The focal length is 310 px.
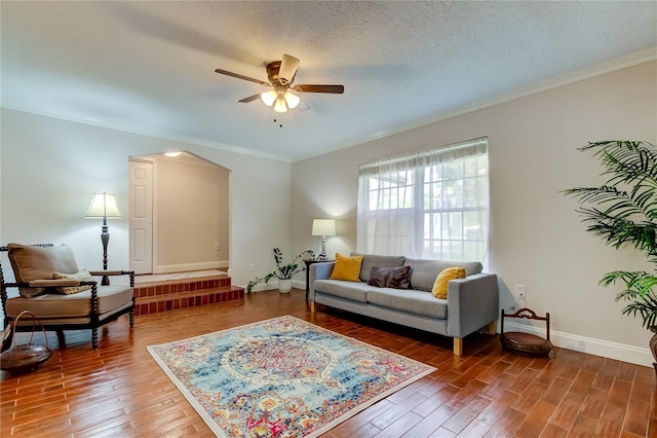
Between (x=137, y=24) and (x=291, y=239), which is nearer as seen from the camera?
(x=137, y=24)

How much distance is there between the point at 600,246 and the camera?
8.95 feet

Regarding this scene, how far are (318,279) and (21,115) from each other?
4.14 metres

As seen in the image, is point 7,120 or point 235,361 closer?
point 235,361

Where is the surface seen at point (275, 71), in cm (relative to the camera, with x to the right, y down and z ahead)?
(-46, -127, 264)

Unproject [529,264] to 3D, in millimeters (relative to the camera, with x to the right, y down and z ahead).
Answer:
(2066, 470, 3141)

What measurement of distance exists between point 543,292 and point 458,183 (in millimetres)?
1444

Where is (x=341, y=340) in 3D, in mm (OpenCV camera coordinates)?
(131, 1240, 3109)

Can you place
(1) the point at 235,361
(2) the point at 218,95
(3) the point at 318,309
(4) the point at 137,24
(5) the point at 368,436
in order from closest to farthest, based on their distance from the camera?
1. (5) the point at 368,436
2. (4) the point at 137,24
3. (1) the point at 235,361
4. (2) the point at 218,95
5. (3) the point at 318,309

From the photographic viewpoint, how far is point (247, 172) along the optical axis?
564 centimetres

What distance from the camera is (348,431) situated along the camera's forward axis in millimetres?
1712

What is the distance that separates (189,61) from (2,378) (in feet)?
9.30

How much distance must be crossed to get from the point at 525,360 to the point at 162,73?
4.16 metres

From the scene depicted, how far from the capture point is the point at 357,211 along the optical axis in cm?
488

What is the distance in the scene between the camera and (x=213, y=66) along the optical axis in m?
2.71

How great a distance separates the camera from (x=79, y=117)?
396 cm

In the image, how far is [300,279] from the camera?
5965 mm

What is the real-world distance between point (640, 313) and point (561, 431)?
1632 millimetres

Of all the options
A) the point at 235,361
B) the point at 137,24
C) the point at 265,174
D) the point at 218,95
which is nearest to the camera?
the point at 137,24

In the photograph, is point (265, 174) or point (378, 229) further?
point (265, 174)

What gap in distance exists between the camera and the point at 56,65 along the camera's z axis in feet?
8.88

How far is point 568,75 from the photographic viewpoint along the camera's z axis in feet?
9.46

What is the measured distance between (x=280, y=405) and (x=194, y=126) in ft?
12.6
